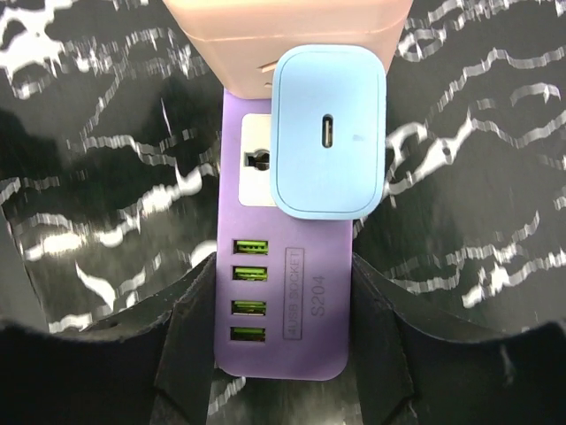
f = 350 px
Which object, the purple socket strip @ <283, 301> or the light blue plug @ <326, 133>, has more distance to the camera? The purple socket strip is farther.
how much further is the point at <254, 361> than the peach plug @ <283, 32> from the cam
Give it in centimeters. 4.4 cm.
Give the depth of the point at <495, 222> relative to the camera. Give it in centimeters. It's 16.9 cm away.
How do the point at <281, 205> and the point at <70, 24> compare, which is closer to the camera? The point at <281, 205>.
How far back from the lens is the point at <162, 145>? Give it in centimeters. 15.8 cm or so.
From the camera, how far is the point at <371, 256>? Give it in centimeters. 16.2 cm from the camera.
